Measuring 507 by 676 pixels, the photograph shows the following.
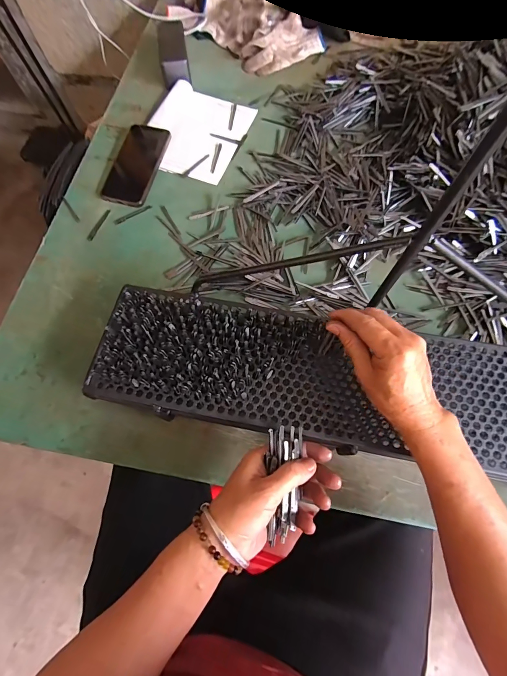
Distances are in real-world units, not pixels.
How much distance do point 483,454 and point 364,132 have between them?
564mm

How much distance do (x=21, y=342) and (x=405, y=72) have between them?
2.570 feet

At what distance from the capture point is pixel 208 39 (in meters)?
0.694

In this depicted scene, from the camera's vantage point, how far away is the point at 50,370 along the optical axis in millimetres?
442

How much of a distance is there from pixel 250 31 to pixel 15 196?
1.199 m

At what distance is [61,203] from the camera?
0.541 metres

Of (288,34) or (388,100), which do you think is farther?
(288,34)

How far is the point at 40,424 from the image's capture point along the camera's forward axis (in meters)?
0.410

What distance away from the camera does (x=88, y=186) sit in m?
0.554

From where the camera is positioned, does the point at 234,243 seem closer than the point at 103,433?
No

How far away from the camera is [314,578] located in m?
0.390

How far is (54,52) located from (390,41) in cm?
103.5

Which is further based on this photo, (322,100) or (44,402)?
(322,100)

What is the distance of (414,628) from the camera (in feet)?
1.232

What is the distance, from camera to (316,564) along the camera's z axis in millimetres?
397

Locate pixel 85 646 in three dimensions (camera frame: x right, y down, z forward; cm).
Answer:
(-13.7, 25.3, 26.2)

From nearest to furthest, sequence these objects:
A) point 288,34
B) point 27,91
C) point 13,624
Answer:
point 288,34, point 13,624, point 27,91

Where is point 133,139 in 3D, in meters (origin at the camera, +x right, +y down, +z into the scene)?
(-0.215, -0.357, 0.576)

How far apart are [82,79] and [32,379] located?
115.2cm

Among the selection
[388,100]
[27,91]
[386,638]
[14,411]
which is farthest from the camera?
[27,91]

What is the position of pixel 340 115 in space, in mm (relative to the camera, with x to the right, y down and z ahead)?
(161, -410, 591)

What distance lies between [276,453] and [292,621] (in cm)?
22.4

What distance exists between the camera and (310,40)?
667 mm
